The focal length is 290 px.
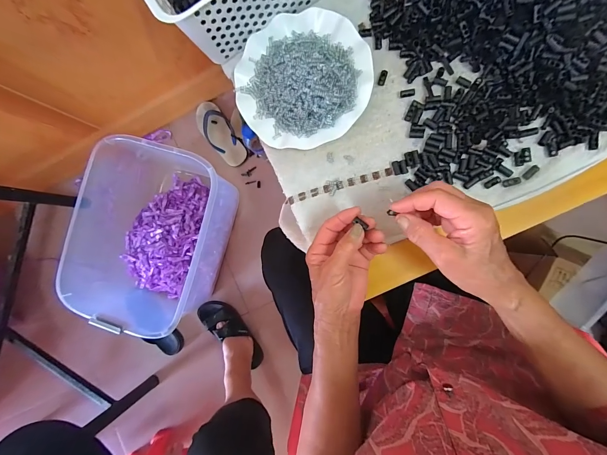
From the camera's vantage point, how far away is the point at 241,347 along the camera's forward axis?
33.38 inches

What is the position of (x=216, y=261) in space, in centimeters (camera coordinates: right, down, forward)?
(-27.3, 10.7, 90.0)

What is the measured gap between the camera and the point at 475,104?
0.37 meters

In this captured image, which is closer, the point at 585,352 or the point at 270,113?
the point at 585,352

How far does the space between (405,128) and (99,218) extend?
3.231ft

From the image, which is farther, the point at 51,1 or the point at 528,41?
the point at 51,1

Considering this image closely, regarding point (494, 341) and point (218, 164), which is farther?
point (218, 164)

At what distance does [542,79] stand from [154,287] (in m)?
1.01

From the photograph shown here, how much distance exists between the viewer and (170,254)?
0.87m

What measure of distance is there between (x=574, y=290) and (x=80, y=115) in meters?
1.26

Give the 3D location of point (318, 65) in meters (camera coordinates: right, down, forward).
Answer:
(0.019, -0.199, 0.354)

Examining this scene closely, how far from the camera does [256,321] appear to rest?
945 mm

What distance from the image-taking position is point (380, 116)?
1.297ft

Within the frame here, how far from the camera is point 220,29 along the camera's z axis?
1.192 feet

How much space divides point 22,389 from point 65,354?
19.8 centimetres

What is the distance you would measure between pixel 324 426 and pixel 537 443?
0.690ft

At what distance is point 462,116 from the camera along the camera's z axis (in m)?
0.37

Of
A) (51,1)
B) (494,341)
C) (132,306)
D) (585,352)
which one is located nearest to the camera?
(585,352)

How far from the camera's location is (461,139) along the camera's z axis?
372 millimetres

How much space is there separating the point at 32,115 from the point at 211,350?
91.1cm

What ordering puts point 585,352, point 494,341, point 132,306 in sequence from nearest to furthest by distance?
point 585,352 < point 494,341 < point 132,306

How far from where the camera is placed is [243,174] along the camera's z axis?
36.70 inches

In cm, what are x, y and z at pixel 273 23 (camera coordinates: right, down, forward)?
(-4.2, -28.5, 40.0)
